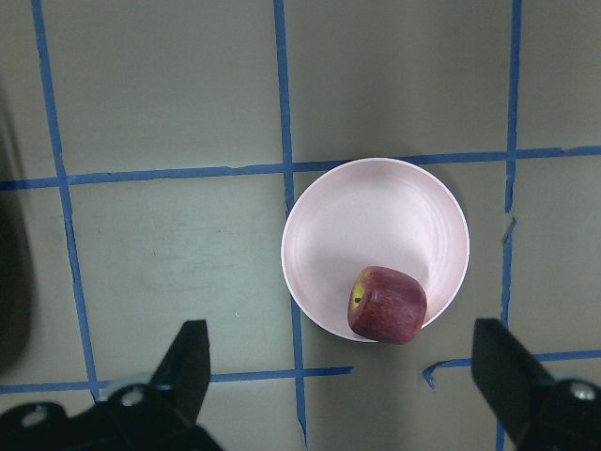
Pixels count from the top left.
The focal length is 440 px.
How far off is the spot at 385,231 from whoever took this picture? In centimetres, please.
47.9cm
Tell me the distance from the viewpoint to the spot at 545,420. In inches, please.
3.6in
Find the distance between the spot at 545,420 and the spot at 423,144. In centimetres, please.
40.4cm
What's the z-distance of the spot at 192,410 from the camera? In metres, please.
0.126m
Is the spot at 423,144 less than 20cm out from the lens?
nope
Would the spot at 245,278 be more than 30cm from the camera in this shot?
yep
